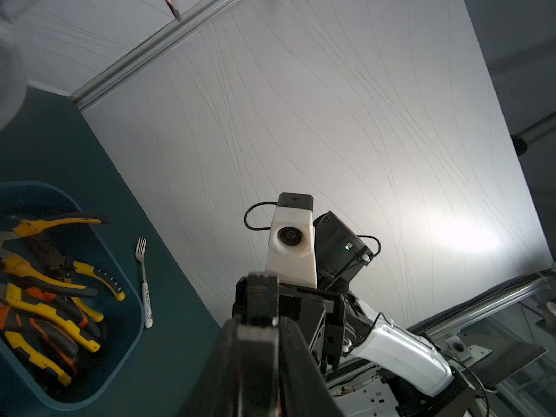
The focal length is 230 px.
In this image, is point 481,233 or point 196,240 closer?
point 196,240

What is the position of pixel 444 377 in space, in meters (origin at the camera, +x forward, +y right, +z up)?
(0.392, 0.258, -0.247)

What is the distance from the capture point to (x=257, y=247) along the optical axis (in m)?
0.673

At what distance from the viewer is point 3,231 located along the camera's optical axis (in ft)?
0.810

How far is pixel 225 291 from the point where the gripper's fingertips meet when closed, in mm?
639

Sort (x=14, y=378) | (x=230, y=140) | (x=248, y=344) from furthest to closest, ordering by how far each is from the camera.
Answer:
(x=230, y=140), (x=14, y=378), (x=248, y=344)

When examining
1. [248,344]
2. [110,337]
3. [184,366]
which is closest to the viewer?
[248,344]

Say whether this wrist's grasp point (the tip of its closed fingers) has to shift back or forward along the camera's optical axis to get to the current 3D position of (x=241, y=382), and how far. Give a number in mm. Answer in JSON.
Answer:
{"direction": "back", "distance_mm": 26}

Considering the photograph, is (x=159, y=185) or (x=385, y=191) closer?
(x=159, y=185)

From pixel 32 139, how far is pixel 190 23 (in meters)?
0.409

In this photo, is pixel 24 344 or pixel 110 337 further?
pixel 110 337

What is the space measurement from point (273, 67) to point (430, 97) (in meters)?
0.413

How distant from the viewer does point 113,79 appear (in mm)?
542

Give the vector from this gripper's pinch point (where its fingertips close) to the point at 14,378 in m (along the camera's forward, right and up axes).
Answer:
(0.098, -0.227, -0.094)

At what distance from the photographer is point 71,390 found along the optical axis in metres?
0.248

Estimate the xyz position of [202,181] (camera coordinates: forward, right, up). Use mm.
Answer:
(624, -209, 70)

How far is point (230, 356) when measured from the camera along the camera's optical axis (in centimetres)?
7.1

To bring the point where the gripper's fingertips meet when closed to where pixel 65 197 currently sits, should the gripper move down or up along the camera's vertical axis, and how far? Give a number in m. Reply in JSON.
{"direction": "up", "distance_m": 0.063}

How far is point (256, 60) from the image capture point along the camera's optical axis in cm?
58.3

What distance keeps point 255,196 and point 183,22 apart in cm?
43.2

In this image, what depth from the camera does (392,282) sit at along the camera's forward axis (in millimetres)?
716

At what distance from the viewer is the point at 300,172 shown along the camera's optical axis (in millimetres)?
641

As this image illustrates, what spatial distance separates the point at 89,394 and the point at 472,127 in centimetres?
90.5

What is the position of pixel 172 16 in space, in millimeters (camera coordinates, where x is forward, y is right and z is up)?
(514, -247, 419)

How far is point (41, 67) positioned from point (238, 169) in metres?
0.444

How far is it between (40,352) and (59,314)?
38 millimetres

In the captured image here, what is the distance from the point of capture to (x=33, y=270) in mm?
258
